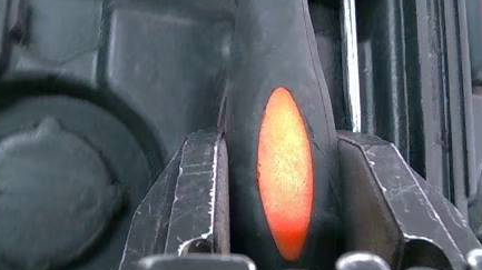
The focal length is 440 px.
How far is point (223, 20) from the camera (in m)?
0.115
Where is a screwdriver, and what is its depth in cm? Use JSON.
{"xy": [281, 145], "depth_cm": 8.1}
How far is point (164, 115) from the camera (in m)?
0.104
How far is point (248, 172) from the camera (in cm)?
8.1
